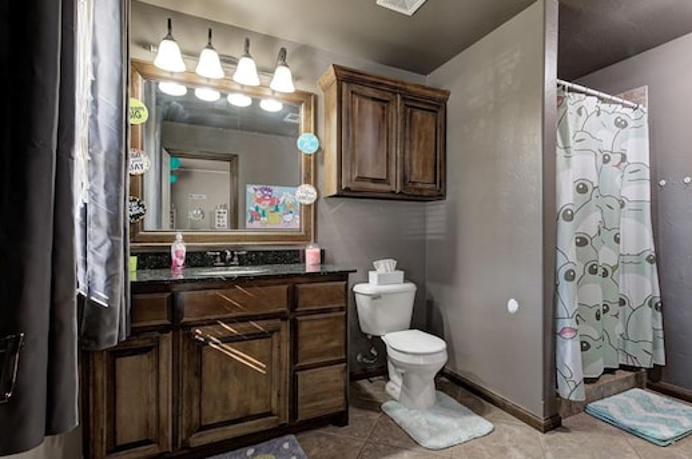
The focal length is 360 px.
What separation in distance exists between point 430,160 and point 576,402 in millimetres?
1796

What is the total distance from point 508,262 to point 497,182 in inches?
19.7

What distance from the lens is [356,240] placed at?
2.67 metres

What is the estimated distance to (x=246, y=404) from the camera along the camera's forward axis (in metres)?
1.79

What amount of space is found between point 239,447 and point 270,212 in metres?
1.35

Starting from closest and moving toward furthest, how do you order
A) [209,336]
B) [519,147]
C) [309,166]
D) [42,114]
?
[42,114]
[209,336]
[519,147]
[309,166]

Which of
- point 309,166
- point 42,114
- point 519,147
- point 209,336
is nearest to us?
point 42,114

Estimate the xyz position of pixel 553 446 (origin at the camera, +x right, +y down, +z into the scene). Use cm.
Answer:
(106, 110, 175)

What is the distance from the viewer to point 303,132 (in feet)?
8.26

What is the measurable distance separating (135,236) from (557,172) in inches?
95.9

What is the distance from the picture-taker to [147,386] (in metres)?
1.62

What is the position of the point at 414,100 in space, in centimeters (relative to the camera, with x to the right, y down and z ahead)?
(49, -91, 258)

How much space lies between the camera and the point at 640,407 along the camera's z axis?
208cm

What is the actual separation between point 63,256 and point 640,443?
2.55 m

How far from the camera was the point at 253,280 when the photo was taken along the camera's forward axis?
5.97 ft

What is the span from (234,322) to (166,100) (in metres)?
1.39

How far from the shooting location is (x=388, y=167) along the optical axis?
2480 mm

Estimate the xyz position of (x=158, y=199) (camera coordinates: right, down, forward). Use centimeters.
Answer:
(-107, -17, 217)

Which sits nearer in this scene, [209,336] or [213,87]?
[209,336]

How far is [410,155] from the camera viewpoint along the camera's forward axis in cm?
256

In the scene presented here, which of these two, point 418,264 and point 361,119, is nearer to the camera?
point 361,119

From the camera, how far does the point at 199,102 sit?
2.31 metres
